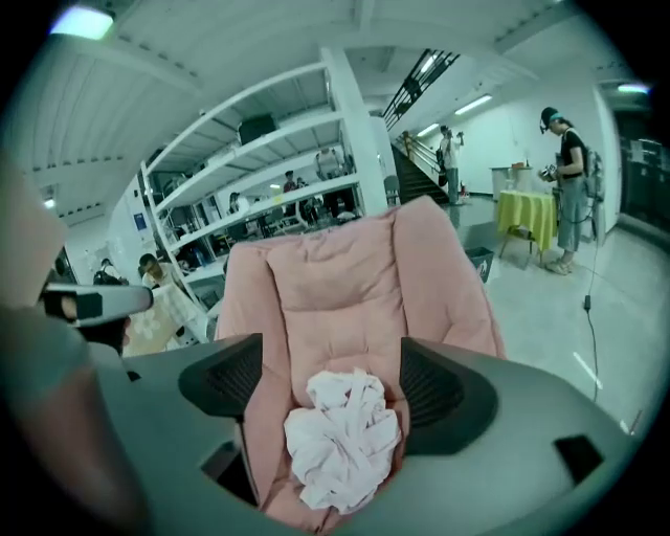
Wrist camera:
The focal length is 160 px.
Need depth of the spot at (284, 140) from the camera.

94.1 centimetres

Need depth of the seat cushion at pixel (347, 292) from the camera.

40.8 centimetres

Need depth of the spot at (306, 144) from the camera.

117.6 centimetres

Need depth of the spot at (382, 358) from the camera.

37.1 centimetres

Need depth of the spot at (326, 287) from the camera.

41.0 centimetres

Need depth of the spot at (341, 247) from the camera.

41.6 centimetres

